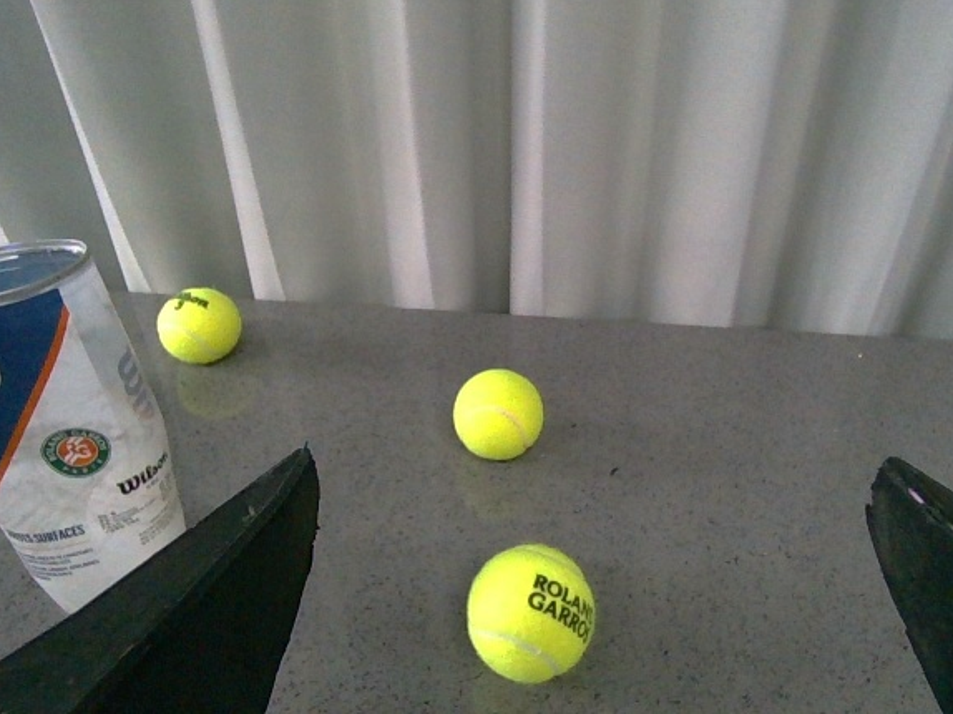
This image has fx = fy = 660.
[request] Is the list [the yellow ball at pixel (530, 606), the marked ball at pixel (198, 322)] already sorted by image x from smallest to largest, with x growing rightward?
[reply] no
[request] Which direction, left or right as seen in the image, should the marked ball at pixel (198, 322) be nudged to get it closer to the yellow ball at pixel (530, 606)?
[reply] right
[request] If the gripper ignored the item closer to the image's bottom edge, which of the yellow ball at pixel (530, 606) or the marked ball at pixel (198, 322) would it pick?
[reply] the marked ball
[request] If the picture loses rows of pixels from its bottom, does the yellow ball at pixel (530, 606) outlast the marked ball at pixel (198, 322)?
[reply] no
